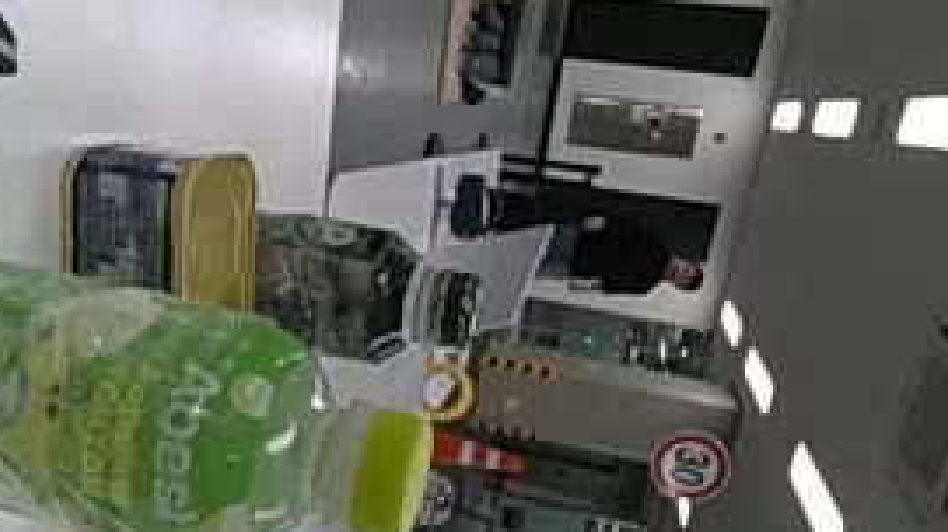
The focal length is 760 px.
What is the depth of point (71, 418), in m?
0.166
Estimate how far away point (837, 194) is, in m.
6.110
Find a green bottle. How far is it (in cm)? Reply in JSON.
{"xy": [127, 414], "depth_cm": 16.4}
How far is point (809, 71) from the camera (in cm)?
801.3
